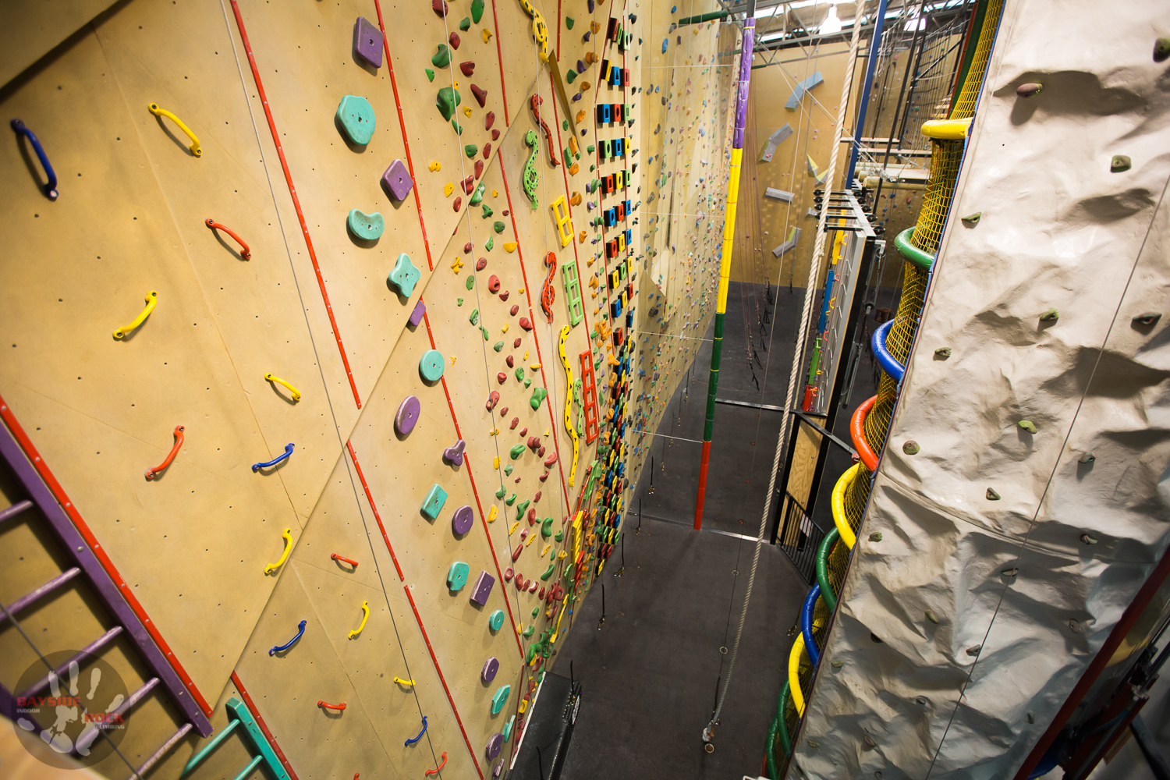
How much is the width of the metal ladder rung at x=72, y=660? I'd put it at 3.2 cm.
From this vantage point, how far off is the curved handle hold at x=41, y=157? Looks like 211.0 cm.
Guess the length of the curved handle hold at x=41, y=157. Looks like 28.8 cm.
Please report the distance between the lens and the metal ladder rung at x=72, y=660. The depth is 240.6 cm.
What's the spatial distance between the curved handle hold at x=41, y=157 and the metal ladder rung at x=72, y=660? Just about 178.7 cm.
